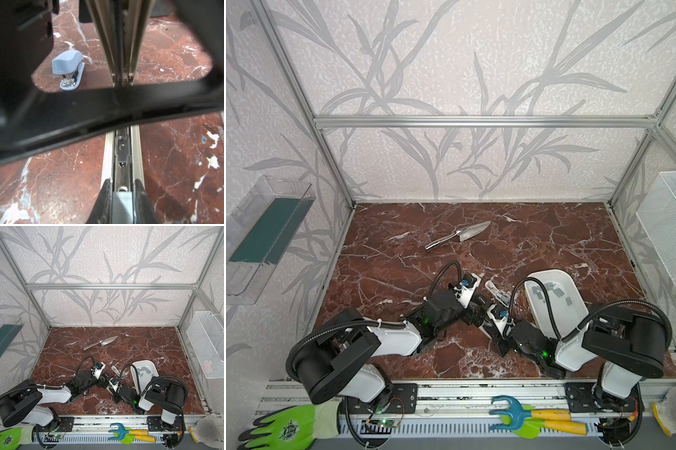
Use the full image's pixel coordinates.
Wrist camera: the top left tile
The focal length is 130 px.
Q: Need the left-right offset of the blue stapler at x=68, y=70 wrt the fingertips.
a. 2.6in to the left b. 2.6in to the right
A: a. 2.6in to the left
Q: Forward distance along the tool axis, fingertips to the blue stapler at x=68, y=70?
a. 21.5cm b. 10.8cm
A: b. 10.8cm
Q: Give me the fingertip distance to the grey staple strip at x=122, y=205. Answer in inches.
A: 0.5in
